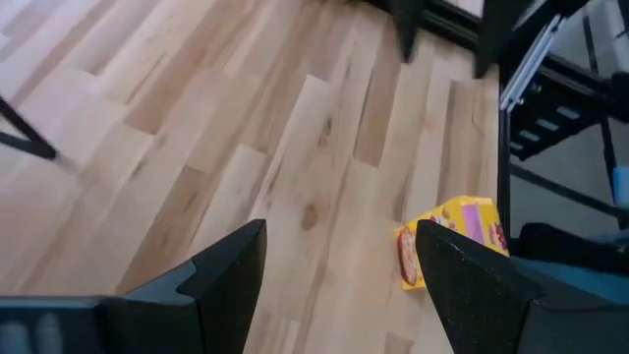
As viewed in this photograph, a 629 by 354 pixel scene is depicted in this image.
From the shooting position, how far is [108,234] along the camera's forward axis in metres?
0.310

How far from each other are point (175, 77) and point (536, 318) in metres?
0.431

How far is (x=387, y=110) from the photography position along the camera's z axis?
1.535 feet

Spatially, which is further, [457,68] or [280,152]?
[457,68]

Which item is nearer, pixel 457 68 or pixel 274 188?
pixel 274 188

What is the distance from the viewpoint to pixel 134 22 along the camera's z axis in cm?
41.2

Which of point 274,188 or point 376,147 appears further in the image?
point 376,147

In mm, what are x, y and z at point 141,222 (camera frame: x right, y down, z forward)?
(-178, 43, 322)

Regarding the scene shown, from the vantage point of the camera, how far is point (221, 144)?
0.378m

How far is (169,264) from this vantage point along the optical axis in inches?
12.37

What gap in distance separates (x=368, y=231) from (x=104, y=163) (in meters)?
0.301

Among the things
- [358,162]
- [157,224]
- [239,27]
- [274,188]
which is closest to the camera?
[157,224]

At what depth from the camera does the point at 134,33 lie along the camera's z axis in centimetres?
40.5

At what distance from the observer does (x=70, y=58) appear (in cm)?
36.9

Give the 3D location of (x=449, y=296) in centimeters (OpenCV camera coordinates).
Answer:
(3.6, 3.1, 8.5)

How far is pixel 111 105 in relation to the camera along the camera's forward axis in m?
0.360

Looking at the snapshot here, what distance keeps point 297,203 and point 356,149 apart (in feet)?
0.372

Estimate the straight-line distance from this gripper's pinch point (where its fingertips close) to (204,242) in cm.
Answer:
25.9

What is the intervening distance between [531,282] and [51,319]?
7.9cm

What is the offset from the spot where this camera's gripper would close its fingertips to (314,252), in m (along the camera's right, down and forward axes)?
(-0.013, 0.062, 0.247)

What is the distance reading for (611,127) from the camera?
2035 millimetres

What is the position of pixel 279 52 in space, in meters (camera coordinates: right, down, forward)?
(-0.053, -0.183, 0.456)

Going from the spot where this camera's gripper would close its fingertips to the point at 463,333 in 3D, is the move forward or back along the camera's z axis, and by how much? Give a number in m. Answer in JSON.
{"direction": "back", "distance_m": 0.031}

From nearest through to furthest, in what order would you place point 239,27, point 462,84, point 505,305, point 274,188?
point 505,305 → point 274,188 → point 239,27 → point 462,84

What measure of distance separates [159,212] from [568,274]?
773mm

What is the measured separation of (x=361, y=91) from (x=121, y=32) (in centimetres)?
32.6

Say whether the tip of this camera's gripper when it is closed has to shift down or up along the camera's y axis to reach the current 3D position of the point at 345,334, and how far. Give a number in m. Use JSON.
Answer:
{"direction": "down", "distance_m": 0.143}
